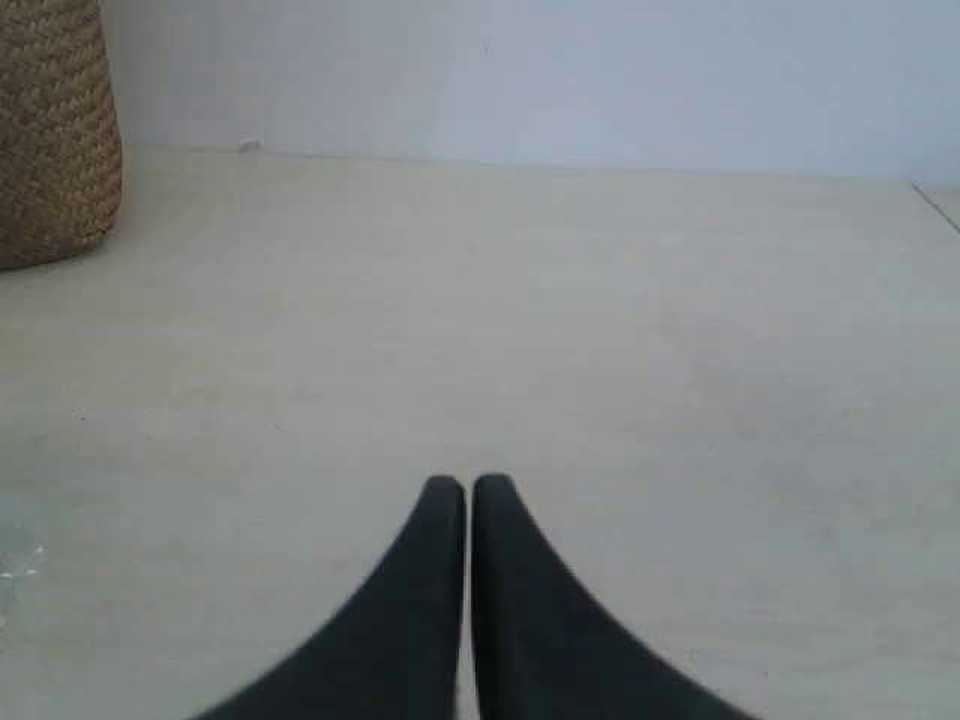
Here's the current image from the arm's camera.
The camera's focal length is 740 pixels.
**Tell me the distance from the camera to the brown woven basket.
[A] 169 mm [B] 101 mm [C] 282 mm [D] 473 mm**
[D]

